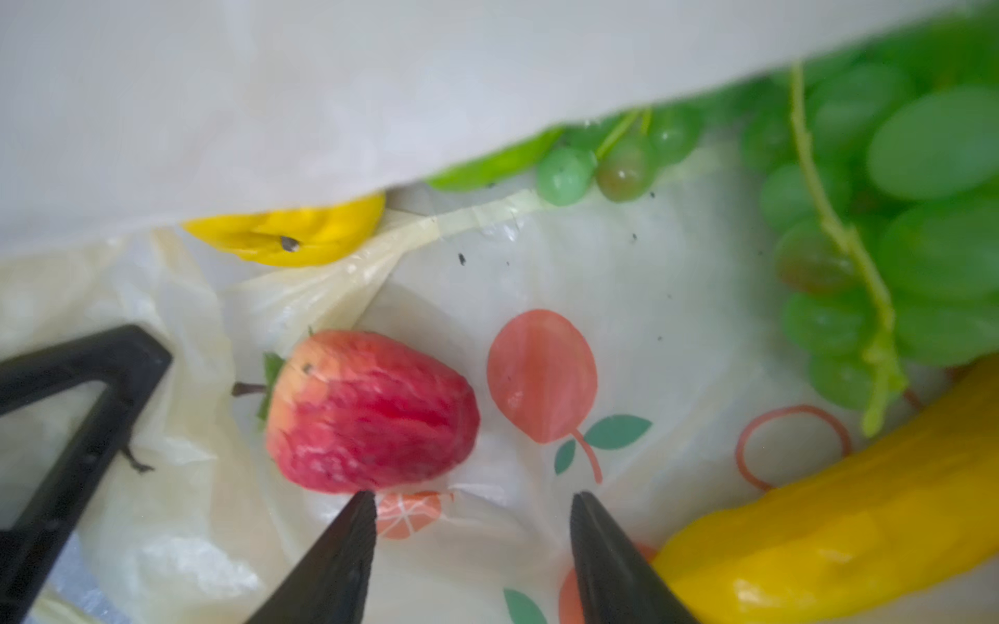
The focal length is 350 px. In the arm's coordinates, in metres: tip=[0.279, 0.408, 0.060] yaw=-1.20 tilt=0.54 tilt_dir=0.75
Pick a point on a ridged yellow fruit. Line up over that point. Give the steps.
Ridged yellow fruit: at (861, 534)
Spot straight below the gripper: (501, 460)
Gap right in the image ≈ 0.096 m
Gap up in the image ≈ -0.001 m
Image right, in the arm's axes = (cos(yaw), sin(yaw)) = (cos(-1.20), sin(-1.20)) = (0.362, -0.932)
Image up, in the arm's axes = (-sin(yaw), cos(yaw)) = (0.932, 0.362)
Move = gap right · image right + gap up · image up = 0.096 · (0.362, -0.932) + (-0.001) · (0.932, 0.362) = (0.034, -0.090) m
Target = tip + move = (0.279, 0.408) + (0.034, -0.090) = (0.313, 0.318) m
Length of the move = √(0.034² + (-0.090)²) = 0.096 m
Lined up before the move (within 0.02 m)? 0.096 ≥ 0.02, so no
